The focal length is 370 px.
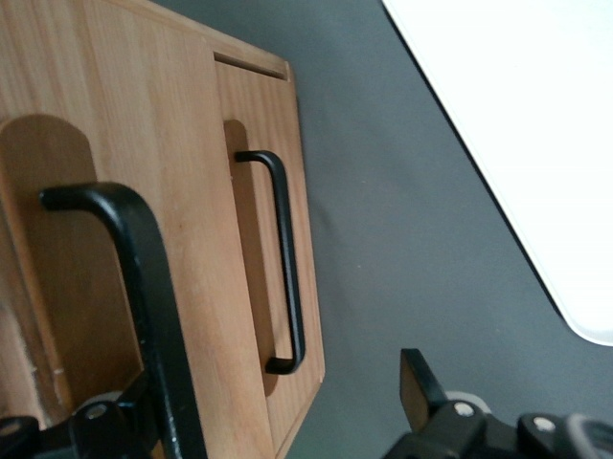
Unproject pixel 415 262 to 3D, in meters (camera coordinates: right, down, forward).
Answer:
(0.102, 0.032, 0.362)

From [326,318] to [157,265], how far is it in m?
0.319

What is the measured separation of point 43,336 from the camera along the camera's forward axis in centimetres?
11.9

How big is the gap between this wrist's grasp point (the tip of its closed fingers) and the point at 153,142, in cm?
11.6

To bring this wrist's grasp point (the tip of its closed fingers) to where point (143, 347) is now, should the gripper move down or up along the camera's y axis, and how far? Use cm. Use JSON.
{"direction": "up", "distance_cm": 1.7}

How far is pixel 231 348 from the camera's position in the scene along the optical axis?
0.746 ft

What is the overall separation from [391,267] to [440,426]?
0.941 ft

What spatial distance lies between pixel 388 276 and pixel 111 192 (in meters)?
0.305

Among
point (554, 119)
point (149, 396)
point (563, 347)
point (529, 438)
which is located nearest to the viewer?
point (529, 438)

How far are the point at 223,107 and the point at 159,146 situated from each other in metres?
0.078

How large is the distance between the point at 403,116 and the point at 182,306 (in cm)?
25.2

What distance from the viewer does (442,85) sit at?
1.020 feet

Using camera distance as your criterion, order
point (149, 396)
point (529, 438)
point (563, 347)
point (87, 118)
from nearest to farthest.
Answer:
point (529, 438) → point (149, 396) → point (87, 118) → point (563, 347)

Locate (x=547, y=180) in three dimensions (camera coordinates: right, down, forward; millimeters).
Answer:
(196, -41, 304)

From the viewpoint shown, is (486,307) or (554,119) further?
(486,307)

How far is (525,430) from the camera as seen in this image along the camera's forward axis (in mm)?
87

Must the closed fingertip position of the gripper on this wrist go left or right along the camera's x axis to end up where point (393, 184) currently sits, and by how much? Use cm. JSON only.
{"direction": "right", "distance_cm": 8.7}

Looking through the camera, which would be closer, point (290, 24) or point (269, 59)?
point (269, 59)

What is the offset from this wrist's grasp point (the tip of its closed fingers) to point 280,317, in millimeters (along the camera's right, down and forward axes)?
(-17, 21, 156)

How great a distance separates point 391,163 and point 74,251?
277 millimetres

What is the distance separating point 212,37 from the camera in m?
0.230

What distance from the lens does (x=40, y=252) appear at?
120 millimetres

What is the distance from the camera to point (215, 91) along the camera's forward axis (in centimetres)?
22.5

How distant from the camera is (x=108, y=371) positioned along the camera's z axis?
0.456 feet

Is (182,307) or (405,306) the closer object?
(182,307)

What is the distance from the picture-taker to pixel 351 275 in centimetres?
39.0

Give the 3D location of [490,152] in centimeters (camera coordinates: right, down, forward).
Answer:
(15.3, -6.6, 31.2)
